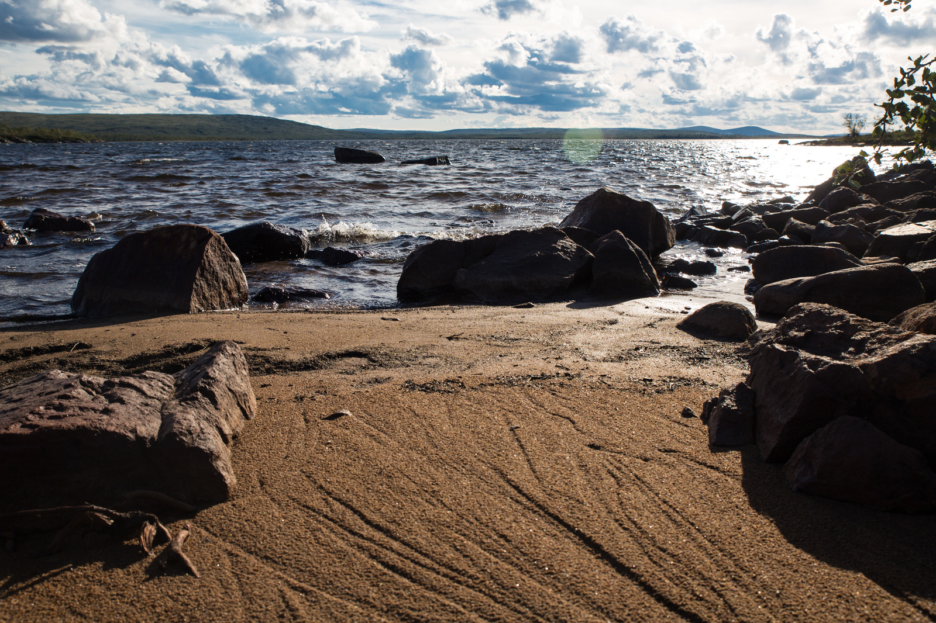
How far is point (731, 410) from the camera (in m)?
2.414
